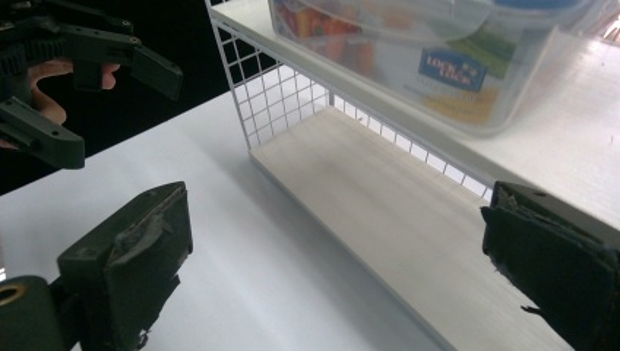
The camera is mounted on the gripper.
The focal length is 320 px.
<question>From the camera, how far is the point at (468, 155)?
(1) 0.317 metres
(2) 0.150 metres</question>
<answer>2</answer>
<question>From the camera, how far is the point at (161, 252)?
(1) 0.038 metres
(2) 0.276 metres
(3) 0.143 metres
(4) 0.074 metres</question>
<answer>4</answer>
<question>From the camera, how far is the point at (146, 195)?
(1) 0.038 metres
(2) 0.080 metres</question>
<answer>2</answer>
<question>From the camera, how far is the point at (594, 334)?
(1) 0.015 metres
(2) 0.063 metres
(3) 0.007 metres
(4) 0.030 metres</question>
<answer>2</answer>
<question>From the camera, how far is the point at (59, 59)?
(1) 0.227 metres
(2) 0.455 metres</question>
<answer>1</answer>
